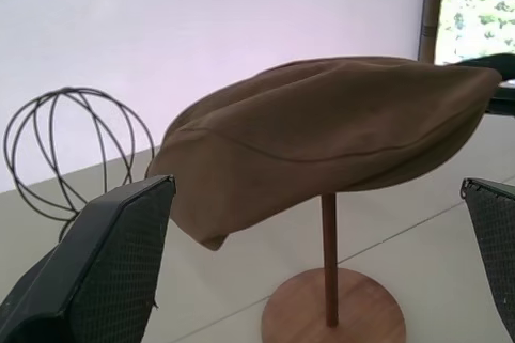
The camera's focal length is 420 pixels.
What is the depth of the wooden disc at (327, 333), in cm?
39.7
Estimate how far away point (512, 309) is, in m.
0.083
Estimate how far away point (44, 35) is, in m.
0.641
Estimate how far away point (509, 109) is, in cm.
29.2
